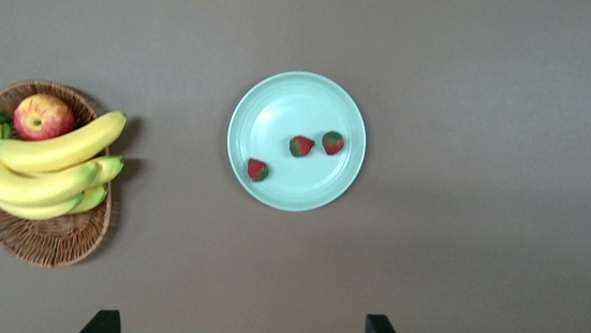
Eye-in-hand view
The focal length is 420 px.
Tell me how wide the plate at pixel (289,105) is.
19.8 cm
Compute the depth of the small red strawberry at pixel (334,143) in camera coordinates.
59.4 cm
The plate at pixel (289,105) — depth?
61.5 cm
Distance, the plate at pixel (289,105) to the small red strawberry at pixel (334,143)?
8.8 cm
